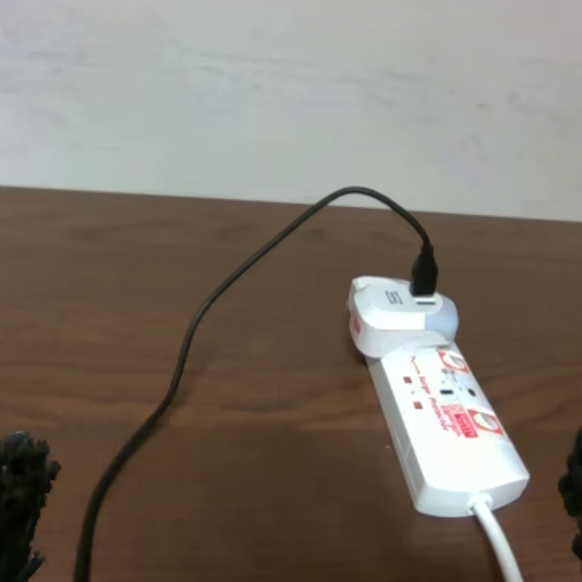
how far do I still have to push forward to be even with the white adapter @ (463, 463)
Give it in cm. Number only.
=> 14.4
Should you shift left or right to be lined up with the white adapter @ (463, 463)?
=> right
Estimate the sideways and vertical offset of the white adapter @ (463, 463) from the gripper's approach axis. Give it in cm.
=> right by 8.9, then down by 12.9
